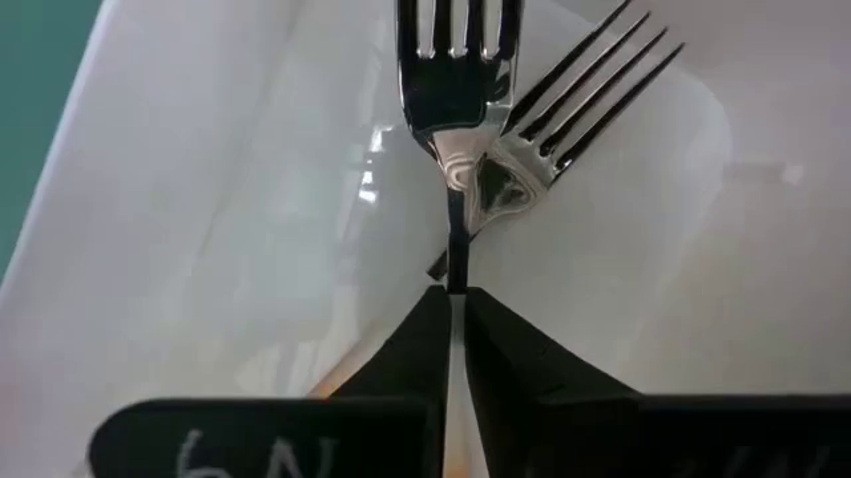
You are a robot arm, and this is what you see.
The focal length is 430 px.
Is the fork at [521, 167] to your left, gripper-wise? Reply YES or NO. NO.
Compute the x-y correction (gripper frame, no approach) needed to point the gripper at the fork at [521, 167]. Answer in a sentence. In the gripper's own frame, pointing the fingers straight at the fork at [521, 167] calls for a shift of 15 mm to the right and 33 mm up.
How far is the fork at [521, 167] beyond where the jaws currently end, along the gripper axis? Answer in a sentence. In the gripper's forward direction, the gap from the tips to the fork at [521, 167] measures 14 mm.
